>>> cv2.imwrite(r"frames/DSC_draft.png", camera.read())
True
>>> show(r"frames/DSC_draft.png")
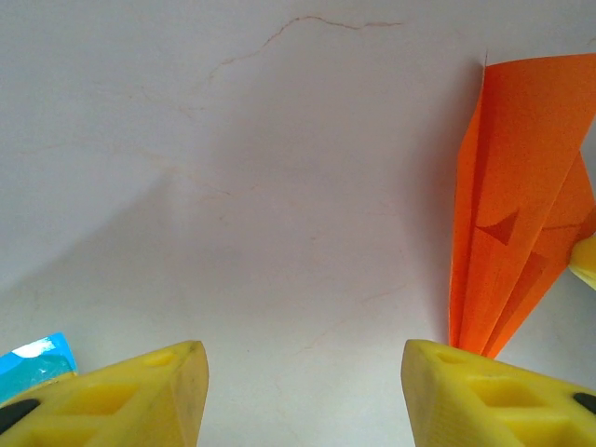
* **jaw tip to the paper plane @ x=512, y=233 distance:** 15.1 cm
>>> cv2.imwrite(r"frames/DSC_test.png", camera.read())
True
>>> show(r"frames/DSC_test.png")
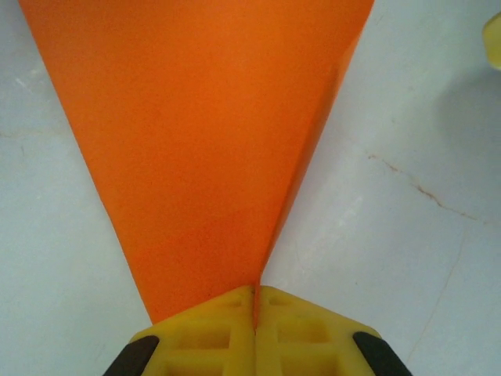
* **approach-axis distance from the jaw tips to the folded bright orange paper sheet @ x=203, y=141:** 1.9 cm
